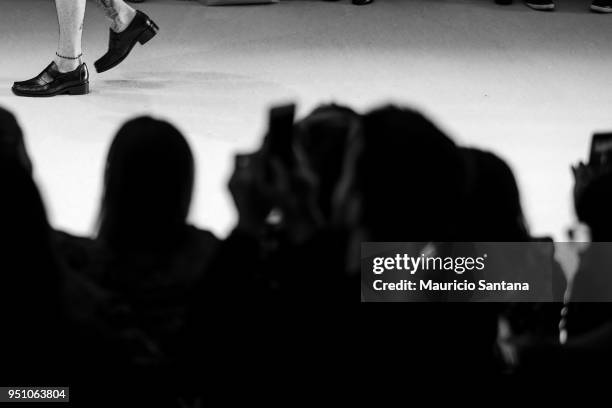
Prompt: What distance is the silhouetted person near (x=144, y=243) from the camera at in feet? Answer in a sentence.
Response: The silhouetted person near (x=144, y=243) sits 9.2 ft from the camera.

